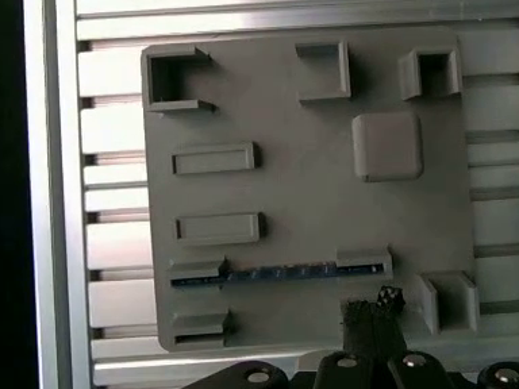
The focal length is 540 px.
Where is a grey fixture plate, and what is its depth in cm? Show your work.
Location: (254, 185)
Endpoints: (150, 200), (468, 179)
Size in the image = √((468 - 150)² + (200 - 179)²) = 319 px
Physical size ≈ 21.7 cm
Distance from the camera = focal length × physical size / size in the image = 540 × 21.7 / 319 = 36.7 cm
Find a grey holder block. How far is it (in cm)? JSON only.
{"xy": [429, 70], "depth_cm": 35.8}
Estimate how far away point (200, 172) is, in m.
0.360
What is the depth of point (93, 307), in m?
0.366
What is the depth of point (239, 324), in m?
0.361
